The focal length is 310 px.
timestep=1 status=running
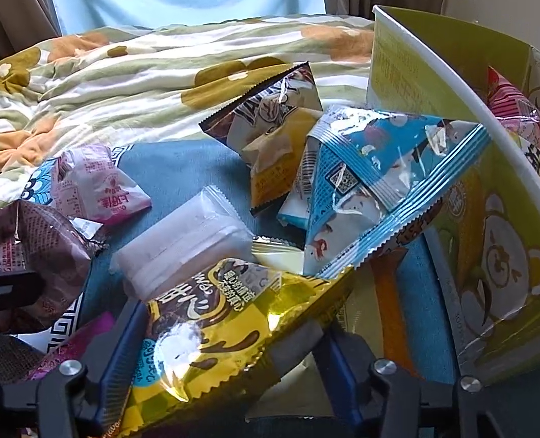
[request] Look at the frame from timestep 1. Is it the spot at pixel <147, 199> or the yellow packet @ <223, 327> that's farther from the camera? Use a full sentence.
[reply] For the spot at pixel <147, 199> versus the yellow packet @ <223, 327>, the deeper object is the spot at pixel <147, 199>.
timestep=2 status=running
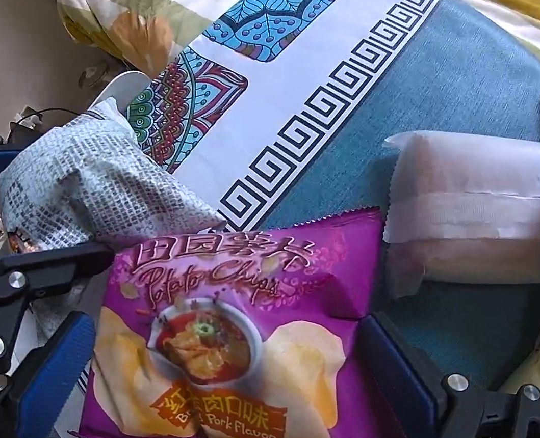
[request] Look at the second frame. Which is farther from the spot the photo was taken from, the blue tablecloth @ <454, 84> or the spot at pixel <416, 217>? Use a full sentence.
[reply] Given the blue tablecloth @ <454, 84> and the spot at pixel <416, 217>, the farther one from the lens is the blue tablecloth @ <454, 84>.
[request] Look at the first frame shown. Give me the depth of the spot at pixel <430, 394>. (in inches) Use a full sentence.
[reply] By my estimate, the spot at pixel <430, 394> is 2.8 inches from the camera.
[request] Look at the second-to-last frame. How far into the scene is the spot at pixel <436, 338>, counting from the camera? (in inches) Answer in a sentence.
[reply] The distance between the camera and the spot at pixel <436, 338> comes out to 6.8 inches.
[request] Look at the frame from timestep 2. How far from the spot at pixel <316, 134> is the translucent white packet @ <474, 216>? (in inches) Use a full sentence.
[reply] The real-world distance between the translucent white packet @ <474, 216> and the spot at pixel <316, 134> is approximately 3.3 inches.
